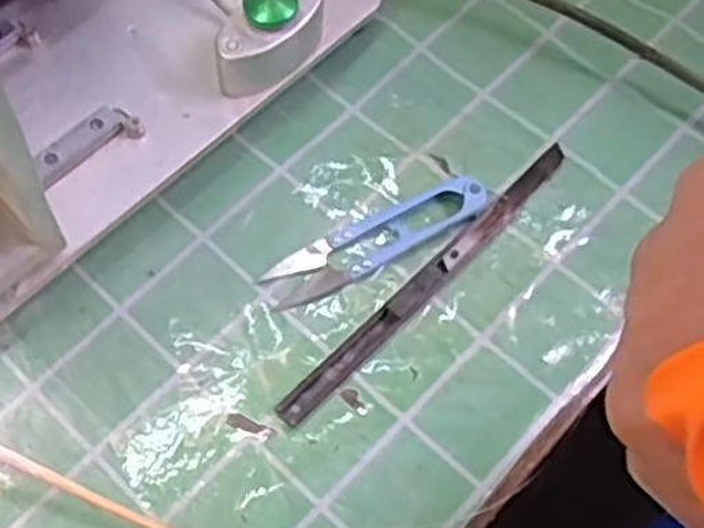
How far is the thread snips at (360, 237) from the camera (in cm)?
35.7
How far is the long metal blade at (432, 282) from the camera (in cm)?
34.9
